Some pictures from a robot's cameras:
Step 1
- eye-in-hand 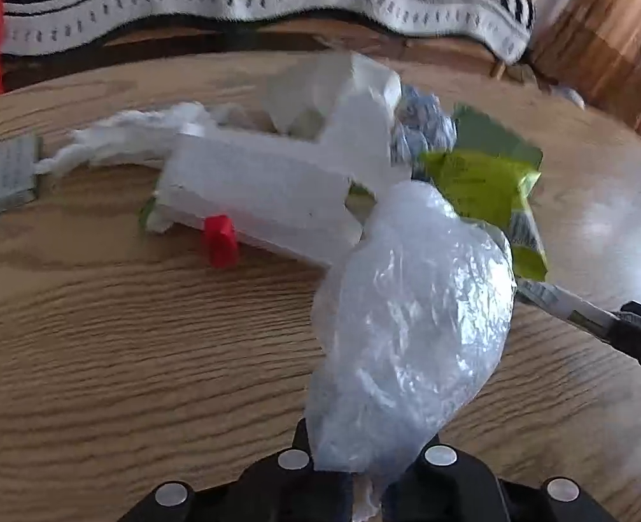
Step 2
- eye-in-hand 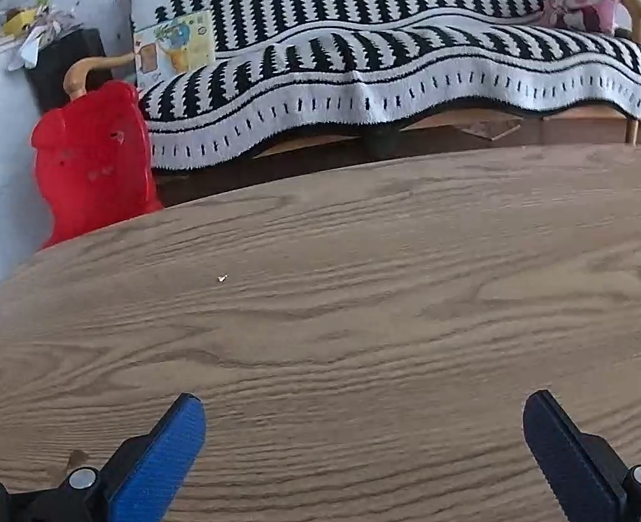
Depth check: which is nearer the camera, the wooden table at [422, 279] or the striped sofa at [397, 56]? The wooden table.
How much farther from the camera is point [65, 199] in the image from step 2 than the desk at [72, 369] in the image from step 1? 65.2cm.
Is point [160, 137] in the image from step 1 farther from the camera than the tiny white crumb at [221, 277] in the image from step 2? Nope.
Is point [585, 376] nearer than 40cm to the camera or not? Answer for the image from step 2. Yep.
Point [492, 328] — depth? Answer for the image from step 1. Approximately 8.7cm.
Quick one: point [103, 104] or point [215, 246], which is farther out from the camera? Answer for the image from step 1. Point [103, 104].
